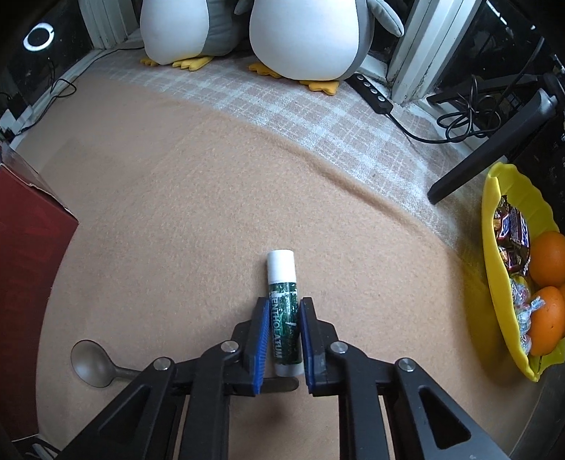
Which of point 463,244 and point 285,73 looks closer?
point 463,244

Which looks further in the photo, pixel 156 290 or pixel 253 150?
pixel 253 150

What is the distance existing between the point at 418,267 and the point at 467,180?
8.7 cm

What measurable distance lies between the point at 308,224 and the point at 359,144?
9.4cm

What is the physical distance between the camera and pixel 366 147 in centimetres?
17.7

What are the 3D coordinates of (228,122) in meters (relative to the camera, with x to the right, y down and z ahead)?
(-0.047, -0.094, 0.176)

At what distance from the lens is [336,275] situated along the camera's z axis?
0.14 m

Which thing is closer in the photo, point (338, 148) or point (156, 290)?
point (156, 290)

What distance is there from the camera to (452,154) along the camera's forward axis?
0.19 meters

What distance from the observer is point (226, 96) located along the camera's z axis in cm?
19.3

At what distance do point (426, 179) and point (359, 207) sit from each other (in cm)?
8.4

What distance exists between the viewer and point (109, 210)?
0.14 meters

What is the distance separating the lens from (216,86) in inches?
7.90

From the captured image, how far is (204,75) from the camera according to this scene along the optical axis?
210mm

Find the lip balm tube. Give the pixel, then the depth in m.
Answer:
(282, 314), 0.111 m

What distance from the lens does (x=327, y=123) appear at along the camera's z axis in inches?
7.22

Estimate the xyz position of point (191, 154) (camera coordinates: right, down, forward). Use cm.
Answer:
(-7.4, -6.2, 16.3)

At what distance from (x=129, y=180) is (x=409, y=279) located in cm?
23.2
